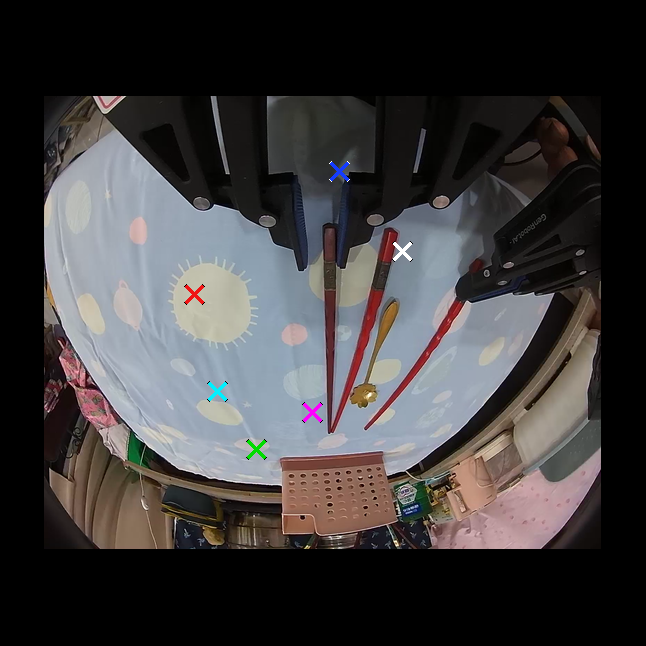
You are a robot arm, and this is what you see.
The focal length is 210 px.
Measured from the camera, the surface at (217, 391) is 18.1 cm away.
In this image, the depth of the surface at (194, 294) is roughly 12.7 cm.
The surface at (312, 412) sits 21.4 cm from the camera.
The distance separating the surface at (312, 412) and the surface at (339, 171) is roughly 21.6 cm.
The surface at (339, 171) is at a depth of 9.7 cm.
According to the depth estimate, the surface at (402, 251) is 12.8 cm from the camera.
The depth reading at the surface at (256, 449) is 25.9 cm.
